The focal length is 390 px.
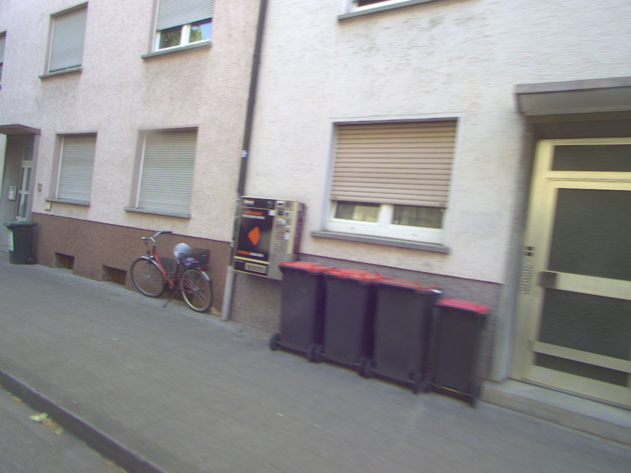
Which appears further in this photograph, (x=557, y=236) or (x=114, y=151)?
(x=114, y=151)

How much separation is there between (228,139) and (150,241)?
2263mm

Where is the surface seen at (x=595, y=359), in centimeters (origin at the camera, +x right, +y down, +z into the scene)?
(268, 114, 371)

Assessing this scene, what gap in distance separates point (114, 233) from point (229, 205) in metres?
2.97

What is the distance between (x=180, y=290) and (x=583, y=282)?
5.19 metres

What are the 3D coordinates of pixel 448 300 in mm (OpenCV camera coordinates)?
(1418, 658, 4122)

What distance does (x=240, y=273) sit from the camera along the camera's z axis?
538 centimetres

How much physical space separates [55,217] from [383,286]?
7899 millimetres

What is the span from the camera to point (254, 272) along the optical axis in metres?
5.26

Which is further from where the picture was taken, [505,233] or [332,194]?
[332,194]

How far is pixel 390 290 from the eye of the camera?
3.92 metres

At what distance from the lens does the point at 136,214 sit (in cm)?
710

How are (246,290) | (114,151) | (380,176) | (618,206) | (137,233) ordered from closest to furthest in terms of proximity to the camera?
(618,206), (380,176), (246,290), (137,233), (114,151)

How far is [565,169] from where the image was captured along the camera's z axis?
3985 mm

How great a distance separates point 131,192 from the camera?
7.27m

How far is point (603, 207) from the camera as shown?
12.5ft

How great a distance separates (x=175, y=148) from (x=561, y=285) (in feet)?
20.1

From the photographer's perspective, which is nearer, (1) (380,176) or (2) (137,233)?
(1) (380,176)

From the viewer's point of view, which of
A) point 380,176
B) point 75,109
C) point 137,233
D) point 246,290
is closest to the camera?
point 380,176

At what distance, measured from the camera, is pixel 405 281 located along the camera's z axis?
402 centimetres

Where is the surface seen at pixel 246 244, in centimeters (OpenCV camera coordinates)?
(-95, 11, 538)

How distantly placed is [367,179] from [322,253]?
1.09 meters

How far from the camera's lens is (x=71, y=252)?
815 centimetres
